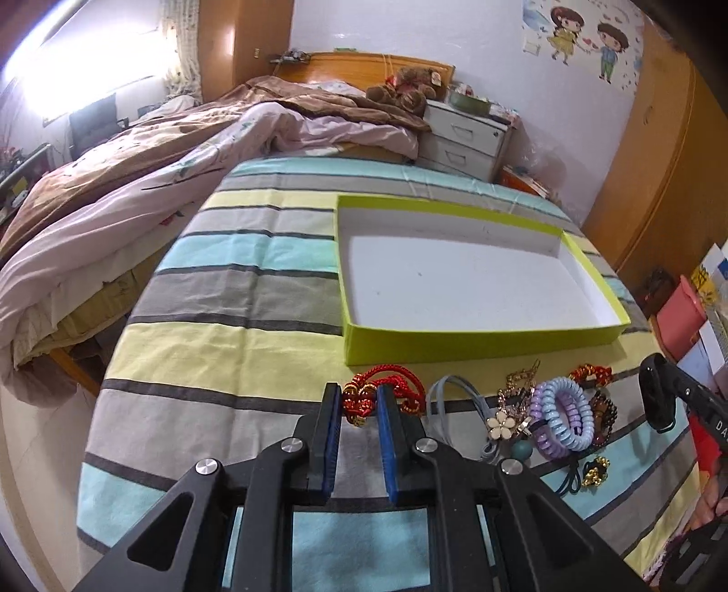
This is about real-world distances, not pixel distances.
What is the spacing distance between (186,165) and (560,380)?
0.667 metres

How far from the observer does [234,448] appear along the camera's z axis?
0.116 m

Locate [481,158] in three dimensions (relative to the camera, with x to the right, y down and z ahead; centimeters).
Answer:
(54.6, -72.8, 103.6)

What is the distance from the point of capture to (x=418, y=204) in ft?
0.796

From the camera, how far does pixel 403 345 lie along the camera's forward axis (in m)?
0.146

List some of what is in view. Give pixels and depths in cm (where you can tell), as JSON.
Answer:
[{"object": "blue-and-purple spiral hair tie", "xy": [567, 412]}, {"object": "striped cloth", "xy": [219, 346], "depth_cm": 14.9}, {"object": "green tray", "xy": [455, 339], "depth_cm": 14.6}, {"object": "grey cord", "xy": [451, 392]}, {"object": "beaded bracelet", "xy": [608, 412]}, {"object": "flower clip", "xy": [501, 426], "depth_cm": 13.0}]

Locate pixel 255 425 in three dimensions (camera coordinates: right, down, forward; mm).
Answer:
(-53, 54, 127)

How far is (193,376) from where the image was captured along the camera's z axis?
0.133 meters

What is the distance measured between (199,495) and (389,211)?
0.249m

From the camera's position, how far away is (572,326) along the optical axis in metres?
0.206

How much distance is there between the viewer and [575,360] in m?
0.182

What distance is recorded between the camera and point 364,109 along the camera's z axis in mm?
963

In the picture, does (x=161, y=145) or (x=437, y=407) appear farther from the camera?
(x=161, y=145)

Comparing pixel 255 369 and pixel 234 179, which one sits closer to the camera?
pixel 255 369

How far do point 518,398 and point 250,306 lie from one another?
180 mm

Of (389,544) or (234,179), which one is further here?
(234,179)

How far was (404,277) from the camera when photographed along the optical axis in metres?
0.211

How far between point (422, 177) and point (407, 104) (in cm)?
103.1
